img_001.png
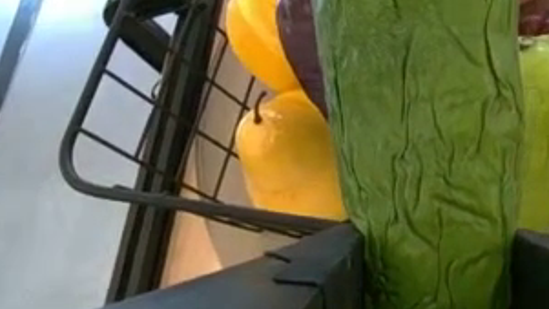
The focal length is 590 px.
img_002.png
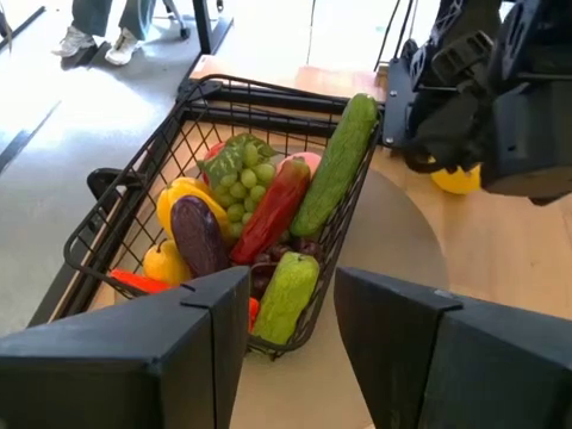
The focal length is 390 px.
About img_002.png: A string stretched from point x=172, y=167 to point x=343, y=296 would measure 0.49 m.
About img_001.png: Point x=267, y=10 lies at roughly 0.31 m from the camera.
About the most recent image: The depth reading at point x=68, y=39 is 2.22 m.
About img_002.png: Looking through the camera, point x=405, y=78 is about 0.62 m away.
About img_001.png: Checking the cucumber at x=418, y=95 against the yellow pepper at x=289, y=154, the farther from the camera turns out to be the yellow pepper.
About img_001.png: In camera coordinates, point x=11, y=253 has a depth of 1.52 m.
